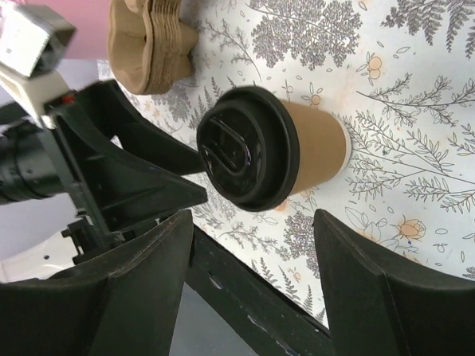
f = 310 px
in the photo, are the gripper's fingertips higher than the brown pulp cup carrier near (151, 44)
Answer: No.
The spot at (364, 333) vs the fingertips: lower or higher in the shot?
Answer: The spot at (364, 333) is lower in the shot.
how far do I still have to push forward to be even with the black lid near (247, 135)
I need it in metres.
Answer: 0.071 metres along the approach axis.
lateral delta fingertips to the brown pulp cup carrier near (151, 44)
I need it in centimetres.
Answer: About 10.8 centimetres left.
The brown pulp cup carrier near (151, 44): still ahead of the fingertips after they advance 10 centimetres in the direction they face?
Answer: Yes
